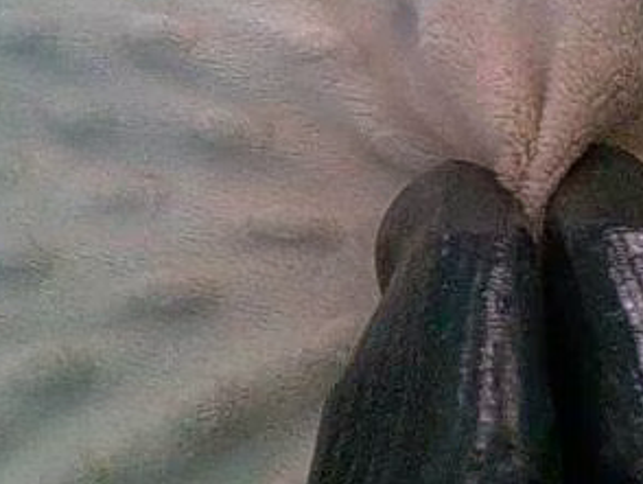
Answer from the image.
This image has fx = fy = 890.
In this picture, how far from the camera is the spot at pixel (276, 377)? Measure in meters.
Answer: approx. 0.102 metres
The spot at pixel (136, 128) — depth? Measure in meters.
Answer: approx. 0.124 metres
In this picture, how far from the camera is the spot at pixel (171, 176)? Measure in meters.
Answer: approx. 0.120 metres
Tell me how far into the scene the spot at pixel (342, 430) sits, measured from the camera. Measure in meters.
Answer: approx. 0.065 metres
